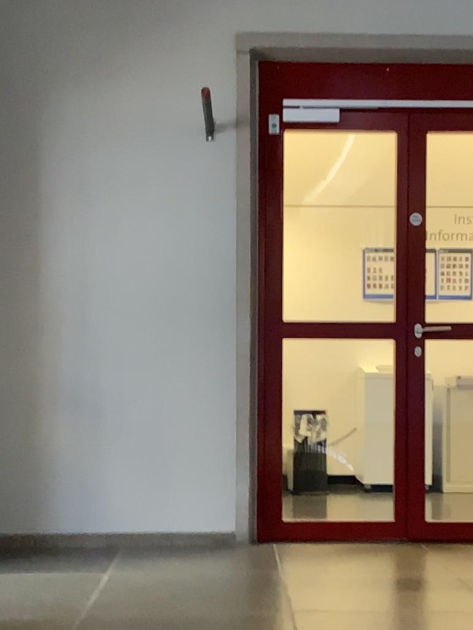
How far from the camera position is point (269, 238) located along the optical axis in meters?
4.81

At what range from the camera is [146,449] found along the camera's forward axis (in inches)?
185

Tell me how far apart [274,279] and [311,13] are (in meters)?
1.33

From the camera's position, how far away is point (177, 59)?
15.9 feet

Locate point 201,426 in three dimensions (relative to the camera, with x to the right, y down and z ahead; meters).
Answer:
(-0.17, 0.54, 4.71)

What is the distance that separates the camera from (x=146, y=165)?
4793mm

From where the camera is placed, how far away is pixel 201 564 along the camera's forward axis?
423 centimetres

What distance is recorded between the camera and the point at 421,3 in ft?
16.1

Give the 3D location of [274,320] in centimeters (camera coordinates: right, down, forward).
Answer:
(19, 3, 481)

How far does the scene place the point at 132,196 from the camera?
4779 mm

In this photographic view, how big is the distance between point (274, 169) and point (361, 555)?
1920 millimetres

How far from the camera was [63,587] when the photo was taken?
3.74 metres

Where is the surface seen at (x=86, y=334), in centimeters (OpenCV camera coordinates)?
(-73, 10, 474)

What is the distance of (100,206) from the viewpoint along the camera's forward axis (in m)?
4.78
